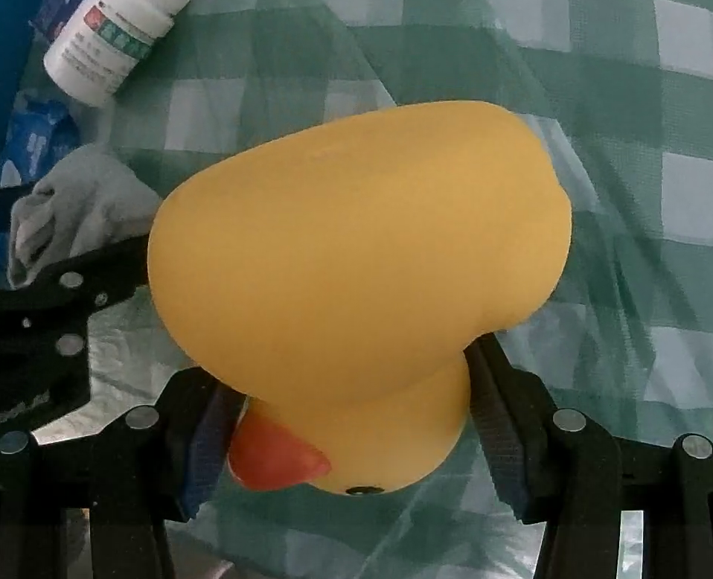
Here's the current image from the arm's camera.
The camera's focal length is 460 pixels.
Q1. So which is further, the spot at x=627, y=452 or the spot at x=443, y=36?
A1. spot at x=443, y=36

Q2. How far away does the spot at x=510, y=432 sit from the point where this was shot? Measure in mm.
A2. 81

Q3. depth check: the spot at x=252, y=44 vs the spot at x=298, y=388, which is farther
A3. spot at x=252, y=44

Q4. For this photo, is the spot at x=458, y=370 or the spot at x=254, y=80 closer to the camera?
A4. spot at x=458, y=370

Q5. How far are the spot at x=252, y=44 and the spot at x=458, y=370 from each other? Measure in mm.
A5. 150

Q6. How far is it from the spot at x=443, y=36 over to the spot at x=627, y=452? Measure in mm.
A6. 143

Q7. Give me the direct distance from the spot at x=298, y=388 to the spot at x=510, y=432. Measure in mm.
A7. 41

